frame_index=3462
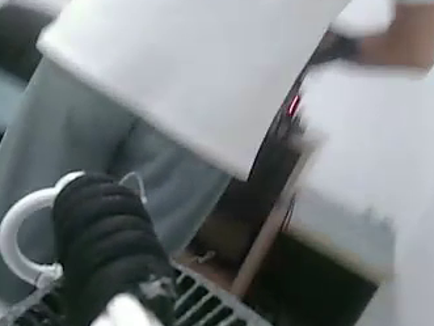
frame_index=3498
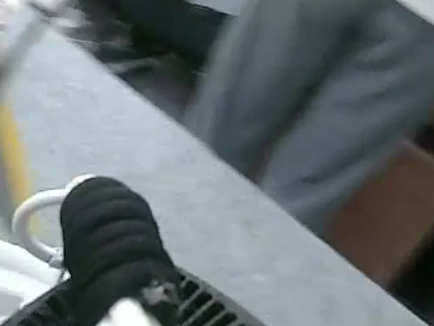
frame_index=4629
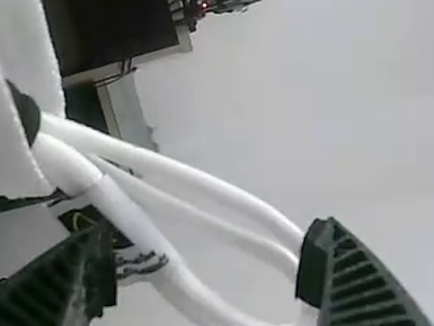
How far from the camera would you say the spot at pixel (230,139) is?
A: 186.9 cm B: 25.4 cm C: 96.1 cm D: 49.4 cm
A
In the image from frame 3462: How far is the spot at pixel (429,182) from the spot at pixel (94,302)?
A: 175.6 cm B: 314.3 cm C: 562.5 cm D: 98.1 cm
A
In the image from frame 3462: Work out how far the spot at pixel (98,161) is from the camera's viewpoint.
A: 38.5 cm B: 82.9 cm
B
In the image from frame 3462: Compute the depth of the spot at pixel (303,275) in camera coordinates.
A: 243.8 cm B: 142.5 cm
B
